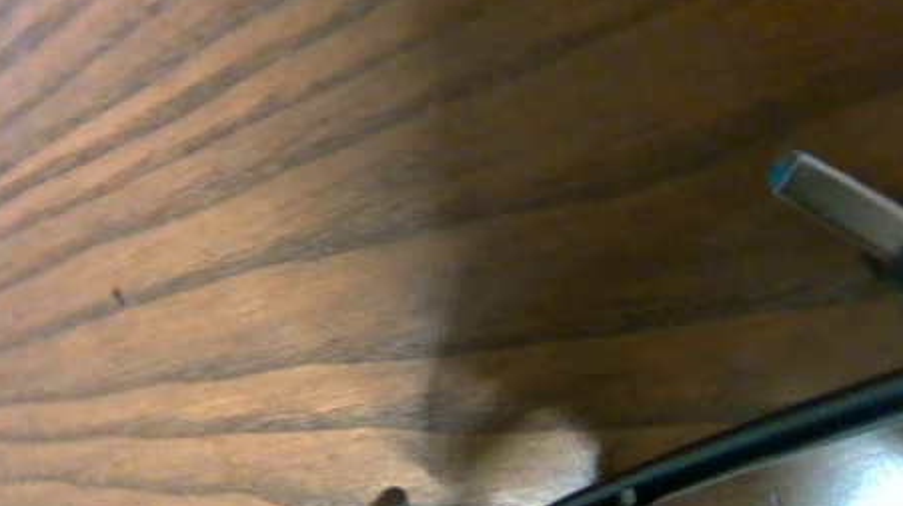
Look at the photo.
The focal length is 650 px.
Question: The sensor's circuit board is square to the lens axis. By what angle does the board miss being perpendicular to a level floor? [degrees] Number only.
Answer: 60

